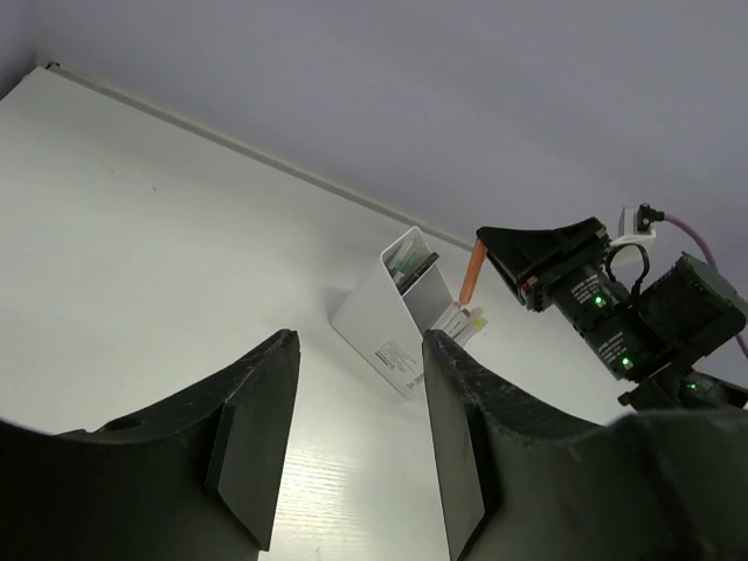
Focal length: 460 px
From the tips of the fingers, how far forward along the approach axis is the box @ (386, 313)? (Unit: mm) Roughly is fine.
218 mm.
